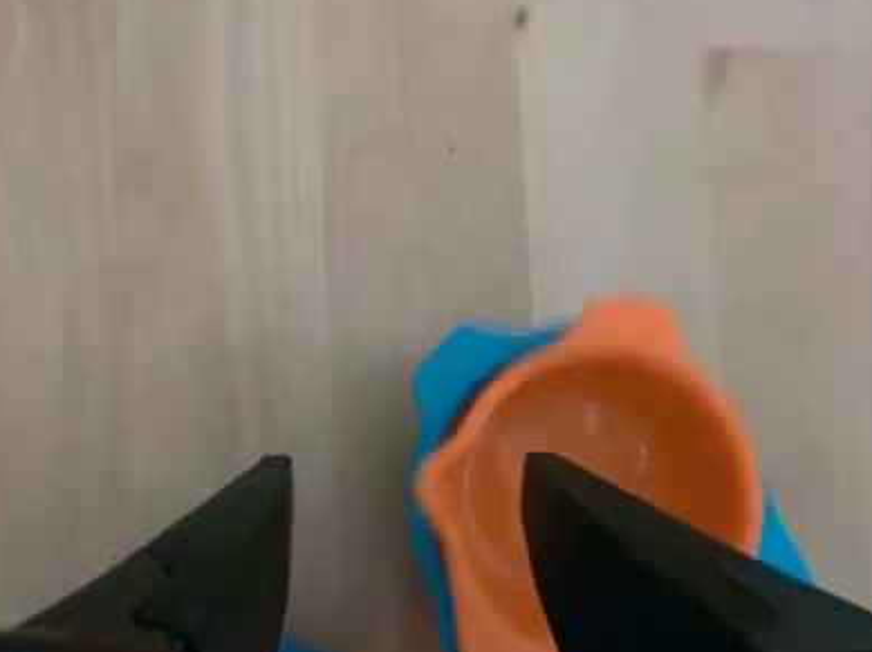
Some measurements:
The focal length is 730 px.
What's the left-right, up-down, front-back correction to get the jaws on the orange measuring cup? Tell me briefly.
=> Estimate: 1.6 inches right, 0.1 inches up and 1.1 inches forward.
